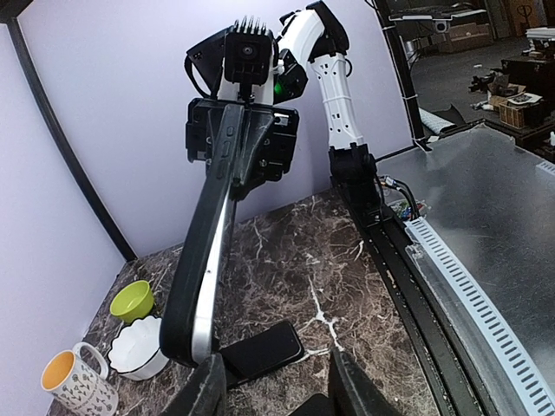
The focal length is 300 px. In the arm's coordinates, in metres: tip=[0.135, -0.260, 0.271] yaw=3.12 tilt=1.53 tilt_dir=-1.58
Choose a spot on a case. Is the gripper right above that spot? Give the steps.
Case: at (263, 351)
Going straight down, the gripper lands: below the picture
Error right in the picture ≈ -0.120 m
Error up in the picture ≈ 0.211 m
Picture right, in the arm's axes = (cos(yaw), sin(yaw)) = (cos(3.12), sin(3.12)) = (-1.000, 0.022)
Picture up, in the arm's axes = (-sin(yaw), cos(yaw)) = (-0.022, -1.000)
Move = error right · picture right + error up · picture up = -0.120 · (-1.000, 0.022) + 0.211 · (-0.022, -1.000) = (0.115, -0.214) m
Goal = tip + move = (0.135, -0.260) + (0.115, -0.214) = (0.250, -0.474) m
Distance to move = √(0.115² + (-0.214)²) = 0.243 m
Lined up (within 0.02 m)? 0.243 ≥ 0.02, so no
